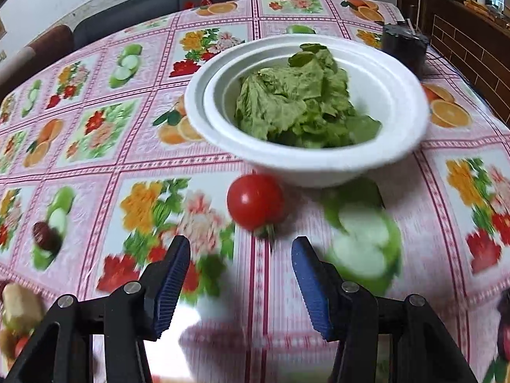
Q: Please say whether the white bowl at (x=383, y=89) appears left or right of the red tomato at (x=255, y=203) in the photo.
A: Right
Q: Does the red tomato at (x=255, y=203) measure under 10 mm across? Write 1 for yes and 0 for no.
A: 0
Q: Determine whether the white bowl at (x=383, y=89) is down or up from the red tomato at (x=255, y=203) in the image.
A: Up
